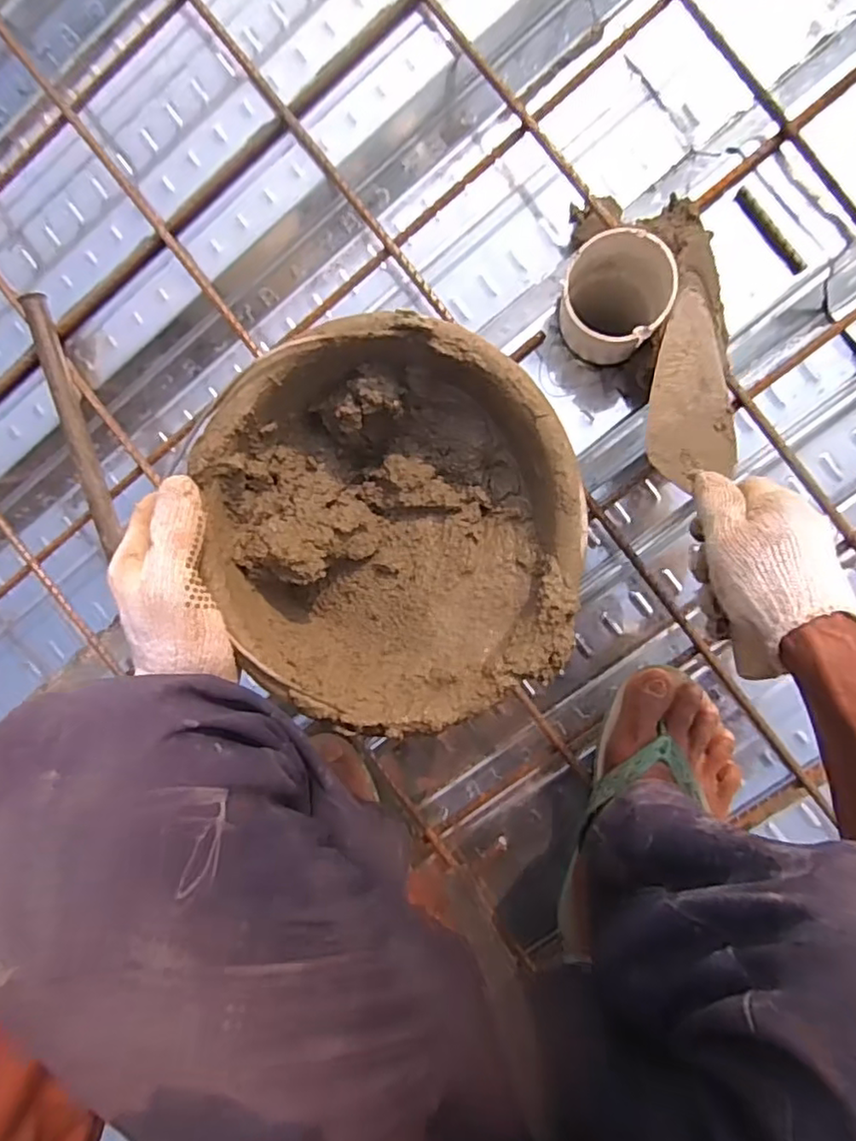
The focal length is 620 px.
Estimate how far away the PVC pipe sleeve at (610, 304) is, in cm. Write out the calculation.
Edges: (618, 226), (618, 365)
Real size: about 11.1 cm
Size in the image = 365 - 226 = 139 px
Depth = focal length * real size / size in the image = 620 * 11.1 / 139 = 49.5 cm
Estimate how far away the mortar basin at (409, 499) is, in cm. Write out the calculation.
Edges: (389, 311), (389, 736)
Real size: about 28.6 cm
Size in the image = 736 - 311 = 425 px
Depth = focal length * real size / size in the image = 620 * 28.6 / 425 = 41.7 cm
